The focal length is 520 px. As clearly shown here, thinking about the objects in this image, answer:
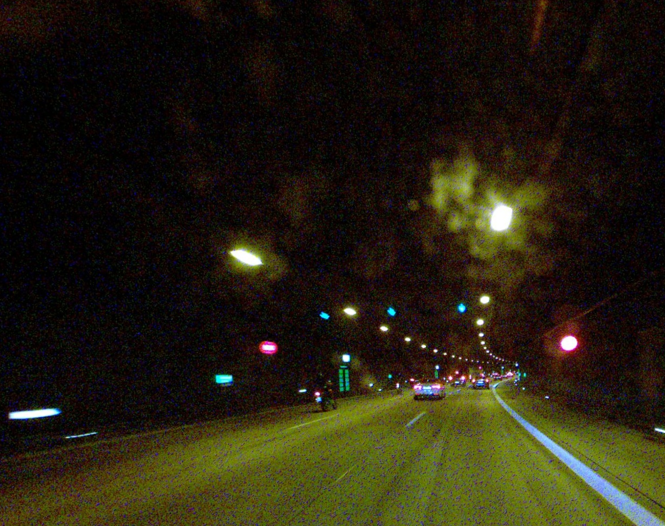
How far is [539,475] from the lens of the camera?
6811mm

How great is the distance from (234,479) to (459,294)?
17901 millimetres

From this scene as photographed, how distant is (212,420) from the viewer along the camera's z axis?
1903 cm

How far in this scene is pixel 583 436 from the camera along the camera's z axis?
1112 centimetres

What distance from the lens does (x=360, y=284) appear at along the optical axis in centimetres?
2292

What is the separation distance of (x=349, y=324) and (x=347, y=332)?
5542 mm

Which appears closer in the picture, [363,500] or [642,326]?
[363,500]

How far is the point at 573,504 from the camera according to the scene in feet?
16.9

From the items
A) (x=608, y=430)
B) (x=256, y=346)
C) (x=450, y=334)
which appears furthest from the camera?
(x=450, y=334)

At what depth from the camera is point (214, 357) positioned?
2319 centimetres

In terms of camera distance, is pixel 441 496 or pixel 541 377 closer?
pixel 441 496

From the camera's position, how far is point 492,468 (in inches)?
297

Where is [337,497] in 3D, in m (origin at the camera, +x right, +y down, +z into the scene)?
(0.02, 2.79, 6.13)

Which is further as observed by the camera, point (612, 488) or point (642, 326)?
point (642, 326)

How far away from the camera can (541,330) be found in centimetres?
3299

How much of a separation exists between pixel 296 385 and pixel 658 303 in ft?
75.6

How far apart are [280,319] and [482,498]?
934 inches

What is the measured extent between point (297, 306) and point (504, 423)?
1382 cm

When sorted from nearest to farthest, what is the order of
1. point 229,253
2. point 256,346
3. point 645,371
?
point 645,371
point 229,253
point 256,346

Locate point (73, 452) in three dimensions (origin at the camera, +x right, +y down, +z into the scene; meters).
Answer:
(-5.22, 3.89, 11.63)

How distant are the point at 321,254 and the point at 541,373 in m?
27.2

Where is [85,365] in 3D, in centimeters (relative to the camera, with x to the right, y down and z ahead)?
(-667, 291, 1608)

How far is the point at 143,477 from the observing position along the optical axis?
828cm
